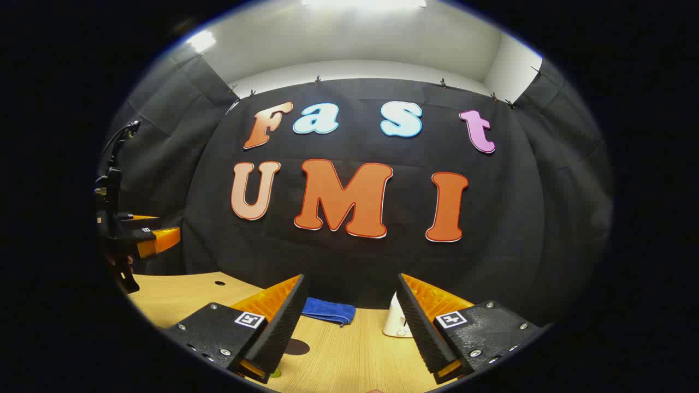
<question>Pick the farther one: the spot at pixel (313, 79) or the spot at pixel (323, 213). Return JSON.</question>
<answer>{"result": "spot at pixel (313, 79)"}</answer>
<question>Estimate the distance that separates the spot at pixel (323, 213) and the spot at pixel (259, 264). Give it in inches. Return JSON.</question>
<answer>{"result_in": 14.8}</answer>
<question>Need depth of the spot at pixel (372, 109) from the camera. Give it in inches. Return JSON.</question>
<answer>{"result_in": 25.3}</answer>
<question>How far is the spot at pixel (420, 164) from where the picture was taken (inches)? Return JSON.</question>
<answer>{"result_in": 22.1}</answer>
<question>In this picture, how far from the camera is the spot at pixel (259, 264) (inches)? Return JSON.</question>
<answer>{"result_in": 23.6}</answer>
